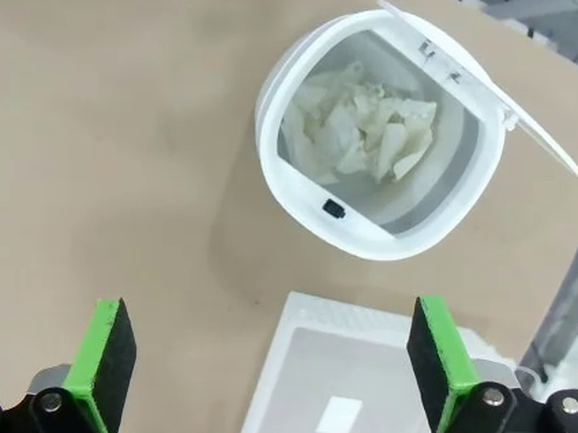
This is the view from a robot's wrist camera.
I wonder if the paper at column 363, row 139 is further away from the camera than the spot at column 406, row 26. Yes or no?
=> yes
